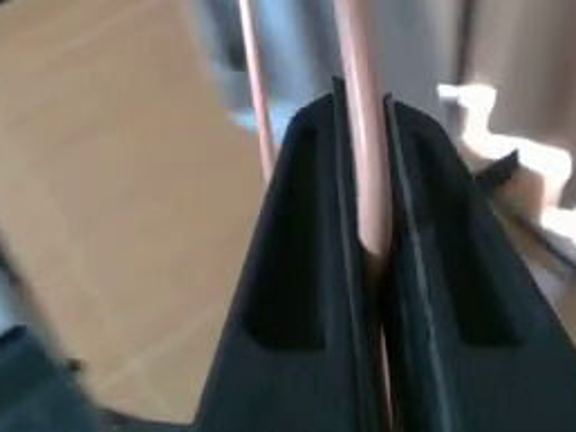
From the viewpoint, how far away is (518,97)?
4.255 feet

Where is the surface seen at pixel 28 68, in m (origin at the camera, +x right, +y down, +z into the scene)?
(-0.673, -0.385, 1.881)

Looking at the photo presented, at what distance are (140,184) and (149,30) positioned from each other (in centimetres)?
46.9

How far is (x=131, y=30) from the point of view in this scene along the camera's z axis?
6.098 feet

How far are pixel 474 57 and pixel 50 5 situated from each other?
123.0 centimetres

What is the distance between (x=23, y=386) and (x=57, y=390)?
0.065 feet

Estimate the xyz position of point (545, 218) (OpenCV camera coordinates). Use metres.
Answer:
(0.465, 0.003, 1.304)

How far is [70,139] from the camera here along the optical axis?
1.723 metres

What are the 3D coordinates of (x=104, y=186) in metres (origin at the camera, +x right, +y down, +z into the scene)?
(-0.407, -0.067, 1.633)

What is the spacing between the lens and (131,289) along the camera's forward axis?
1482 millimetres

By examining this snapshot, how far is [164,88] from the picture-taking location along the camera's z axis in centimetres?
173.4

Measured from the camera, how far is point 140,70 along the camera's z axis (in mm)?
1783

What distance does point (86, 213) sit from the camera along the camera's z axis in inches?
63.14

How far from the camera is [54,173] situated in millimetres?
1685

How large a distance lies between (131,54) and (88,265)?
580mm

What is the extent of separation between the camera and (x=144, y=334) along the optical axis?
4.680 ft

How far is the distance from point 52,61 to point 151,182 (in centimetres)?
52.1
